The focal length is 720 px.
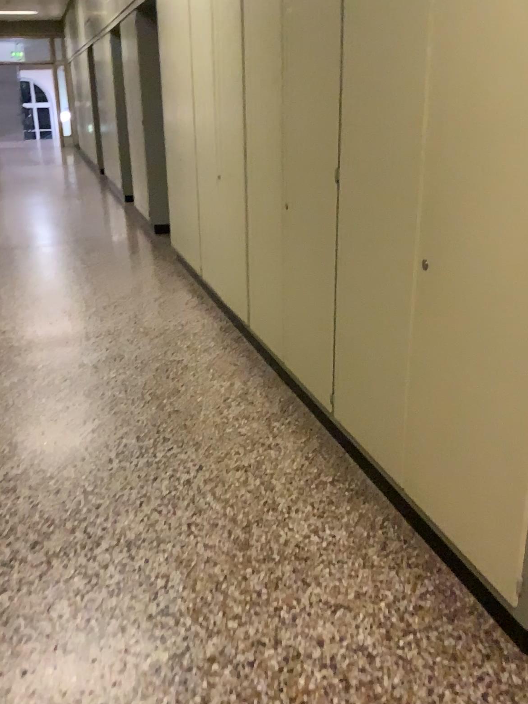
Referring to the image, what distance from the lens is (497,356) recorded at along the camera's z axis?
184 cm

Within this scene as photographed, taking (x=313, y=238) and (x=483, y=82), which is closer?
(x=483, y=82)

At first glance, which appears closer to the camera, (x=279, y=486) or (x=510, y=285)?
(x=510, y=285)

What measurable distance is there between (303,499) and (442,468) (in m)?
0.69

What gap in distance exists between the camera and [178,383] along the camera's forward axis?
378cm

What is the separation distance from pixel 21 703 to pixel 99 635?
282 mm

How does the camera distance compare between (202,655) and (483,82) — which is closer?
(483,82)

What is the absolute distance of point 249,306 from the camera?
404cm

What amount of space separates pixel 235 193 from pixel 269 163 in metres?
0.59

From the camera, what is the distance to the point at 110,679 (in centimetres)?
191

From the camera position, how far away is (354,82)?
2.48 m

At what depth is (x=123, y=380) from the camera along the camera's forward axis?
3.83 metres

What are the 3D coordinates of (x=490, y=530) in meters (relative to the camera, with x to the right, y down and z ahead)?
(0.62, 0.49, 1.98)

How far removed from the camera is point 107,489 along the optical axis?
9.23 ft

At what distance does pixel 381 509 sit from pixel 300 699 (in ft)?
3.03

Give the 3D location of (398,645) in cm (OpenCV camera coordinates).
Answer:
(37, 81, 200)

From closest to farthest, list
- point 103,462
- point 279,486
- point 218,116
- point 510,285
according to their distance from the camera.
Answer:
1. point 510,285
2. point 279,486
3. point 103,462
4. point 218,116

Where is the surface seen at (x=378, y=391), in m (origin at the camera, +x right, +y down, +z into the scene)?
(0.41, 0.14, 2.57)

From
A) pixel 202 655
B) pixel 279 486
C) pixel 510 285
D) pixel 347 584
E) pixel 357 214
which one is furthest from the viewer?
pixel 279 486

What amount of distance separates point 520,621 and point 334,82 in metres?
1.90

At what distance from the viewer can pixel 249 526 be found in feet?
8.41

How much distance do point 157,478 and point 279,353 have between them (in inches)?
41.5

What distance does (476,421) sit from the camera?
197 cm
